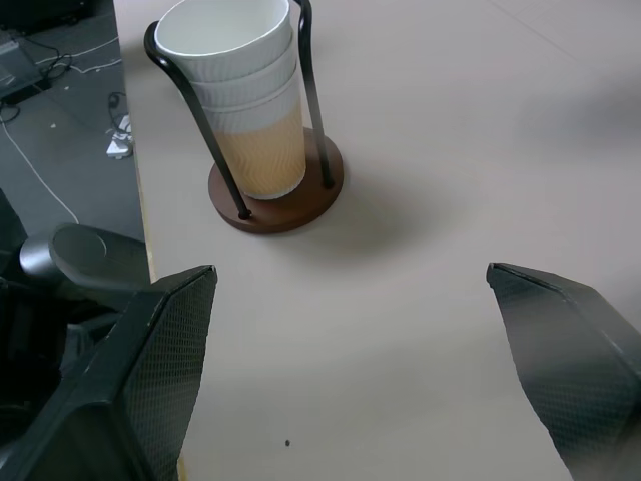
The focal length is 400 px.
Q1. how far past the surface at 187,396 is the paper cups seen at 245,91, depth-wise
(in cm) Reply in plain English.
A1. The range offset of the paper cups seen at 245,91 beyond the surface at 187,396 is 13.2 cm.

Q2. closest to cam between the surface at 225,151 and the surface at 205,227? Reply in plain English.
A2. Of the surface at 225,151 and the surface at 205,227, nearest the camera position is the surface at 225,151.

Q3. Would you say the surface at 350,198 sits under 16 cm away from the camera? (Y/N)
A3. N.

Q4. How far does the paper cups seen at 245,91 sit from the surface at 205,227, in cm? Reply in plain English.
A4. Going straight from the surface at 205,227 to the paper cups seen at 245,91 covers 11.6 cm.

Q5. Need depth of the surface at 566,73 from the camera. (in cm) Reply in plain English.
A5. From the lens, the surface at 566,73 is about 32.4 cm away.

